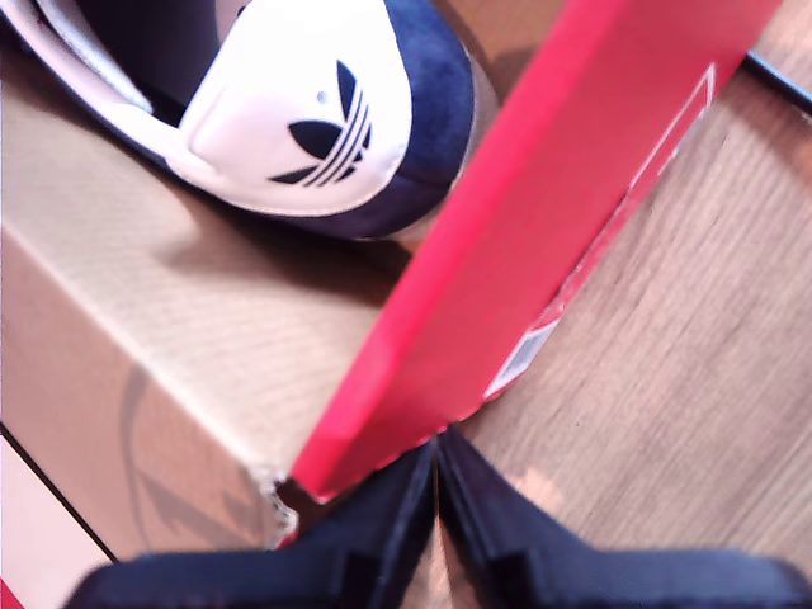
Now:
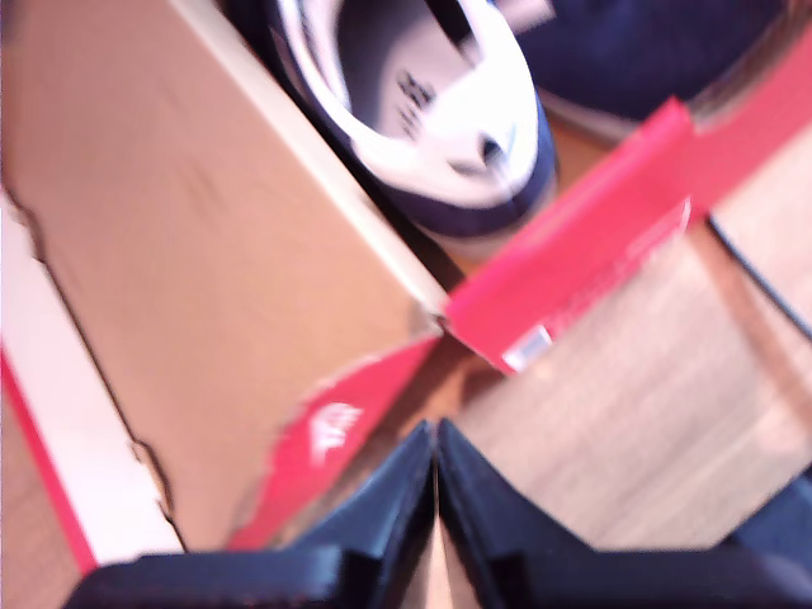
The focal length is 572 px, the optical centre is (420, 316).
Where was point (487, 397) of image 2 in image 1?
[502, 410]
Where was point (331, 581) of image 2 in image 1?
on the gripper
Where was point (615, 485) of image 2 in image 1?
[714, 491]
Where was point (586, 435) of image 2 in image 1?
[652, 431]
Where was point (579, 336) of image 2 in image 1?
[601, 293]
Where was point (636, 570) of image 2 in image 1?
on the gripper
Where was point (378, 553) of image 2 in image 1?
on the gripper
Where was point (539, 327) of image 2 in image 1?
[531, 327]
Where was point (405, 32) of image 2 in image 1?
out of view
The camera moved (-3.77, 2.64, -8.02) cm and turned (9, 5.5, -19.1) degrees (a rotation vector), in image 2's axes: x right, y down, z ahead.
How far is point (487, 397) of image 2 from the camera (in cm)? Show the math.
Match in image 1: (502, 410)
Lens distortion: small
With the camera's turn undone = (502, 410) rotated by (-9, -5.5, 19.1) degrees = (398, 517)
Parallax in y = 517 - 397 = 120 px
Pixels from centre = 517 - 316 = 201 px
Depth = (focal length * move down - pixels from centre * move ahead) / parallax = (572 * 2.64 - 201 * (-8.02)) / 120 = (1510.08 - (-1612.02)) / 120 = 3122.1 / 120 = 26.0 cm
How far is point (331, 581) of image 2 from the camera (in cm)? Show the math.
Match in image 1: it moves with the camera, so can't triangulate
Estimated depth ≈ 5.4 cm
